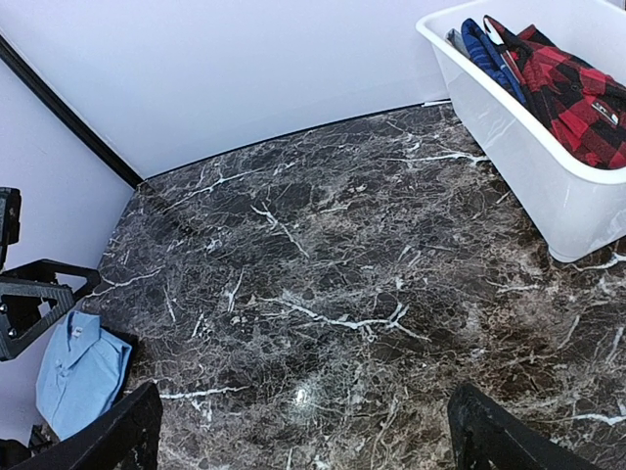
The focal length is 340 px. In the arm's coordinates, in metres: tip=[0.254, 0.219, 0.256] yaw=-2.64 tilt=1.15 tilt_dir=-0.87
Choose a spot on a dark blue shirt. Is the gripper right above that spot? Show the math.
Dark blue shirt: pixel (486, 48)
Spot straight below the gripper: (412, 434)
Offset right in the picture ≈ 0.172 m
Offset up in the picture ≈ 0.298 m
Picture right, in the arm's axes = (cos(yaw), sin(yaw)) = (cos(-2.64), sin(-2.64)) = (-0.877, -0.481)
Picture up, in the arm's axes = (-sin(yaw), cos(yaw)) = (0.481, -0.877)
Move = offset right × picture right + offset up × picture up = 0.172 × (-0.877, -0.481) + 0.298 × (0.481, -0.877) = (-0.008, -0.344) m
Target = tip + move = (0.254, 0.219) + (-0.008, -0.344) = (0.246, -0.125) m
Length of the move = √((-0.008)² + (-0.344)²) = 0.344 m
Lined up (within 0.02 m)? 0.344 ≥ 0.02, so no
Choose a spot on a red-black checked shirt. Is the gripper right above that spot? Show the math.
Red-black checked shirt: pixel (572, 93)
Spot straight below the gripper: (412, 434)
Offset right in the picture ≈ 0.271 m
Offset up in the picture ≈ 0.274 m
Picture right, in the arm's axes = (cos(yaw), sin(yaw)) = (cos(-2.64), sin(-2.64)) = (-0.877, -0.481)
Picture up, in the arm's axes = (-sin(yaw), cos(yaw)) = (0.481, -0.877)
Move = offset right × picture right + offset up × picture up = 0.271 × (-0.877, -0.481) + 0.274 × (0.481, -0.877) = (-0.106, -0.371) m
Target = tip + move = (0.254, 0.219) + (-0.106, -0.371) = (0.148, -0.152) m
Length of the move = √((-0.106)² + (-0.371)²) = 0.386 m
Lined up (within 0.02 m)? 0.386 ≥ 0.02, so no
